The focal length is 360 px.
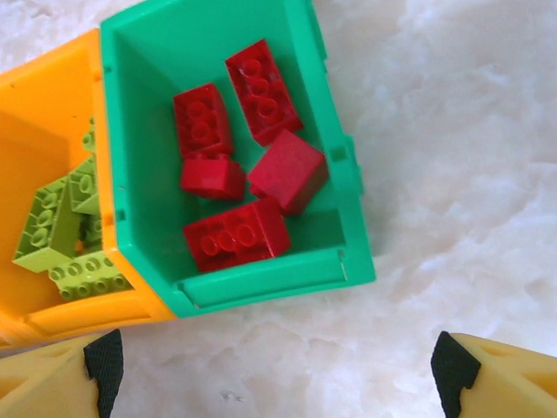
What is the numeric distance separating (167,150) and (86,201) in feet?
0.230

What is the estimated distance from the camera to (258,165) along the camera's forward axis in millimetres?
215

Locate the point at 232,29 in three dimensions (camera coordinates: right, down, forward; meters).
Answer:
(-0.029, -0.114, 0.228)

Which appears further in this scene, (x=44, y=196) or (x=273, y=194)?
(x=44, y=196)

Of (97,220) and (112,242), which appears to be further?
(97,220)

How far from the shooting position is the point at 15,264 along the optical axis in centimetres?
23.8

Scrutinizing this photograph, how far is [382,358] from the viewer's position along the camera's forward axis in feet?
0.679

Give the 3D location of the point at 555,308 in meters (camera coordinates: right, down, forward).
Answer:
(0.144, 0.052, 0.186)

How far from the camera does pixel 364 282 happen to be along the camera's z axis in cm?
19.1

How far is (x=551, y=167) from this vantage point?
19.8 cm

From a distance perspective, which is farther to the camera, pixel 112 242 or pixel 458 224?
pixel 458 224

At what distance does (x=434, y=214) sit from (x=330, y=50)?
0.133 metres

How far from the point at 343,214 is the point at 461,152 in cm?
9.9

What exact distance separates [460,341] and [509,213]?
0.149 meters

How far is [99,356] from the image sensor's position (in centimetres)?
8.2

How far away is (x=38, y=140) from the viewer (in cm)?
28.8

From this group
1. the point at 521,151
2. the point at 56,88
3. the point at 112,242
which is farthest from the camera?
the point at 56,88

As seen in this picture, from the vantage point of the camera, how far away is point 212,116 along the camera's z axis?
243 mm

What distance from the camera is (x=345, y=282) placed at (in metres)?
0.191

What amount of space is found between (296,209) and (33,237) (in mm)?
178

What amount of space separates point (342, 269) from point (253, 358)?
9.3cm

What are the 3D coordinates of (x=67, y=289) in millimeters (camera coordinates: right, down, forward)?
(-149, 57, 247)

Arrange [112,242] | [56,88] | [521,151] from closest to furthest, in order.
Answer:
[112,242] < [521,151] < [56,88]
